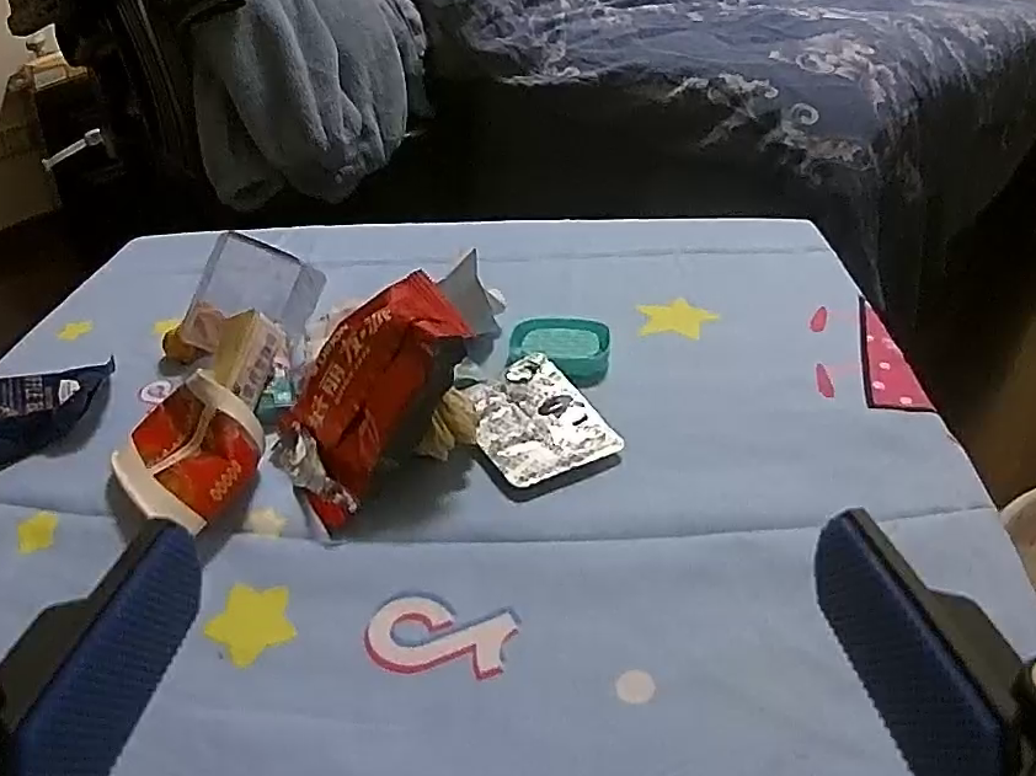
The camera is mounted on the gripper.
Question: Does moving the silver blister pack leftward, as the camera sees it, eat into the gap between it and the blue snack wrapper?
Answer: yes

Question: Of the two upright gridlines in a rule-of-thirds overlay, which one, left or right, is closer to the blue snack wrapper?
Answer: left

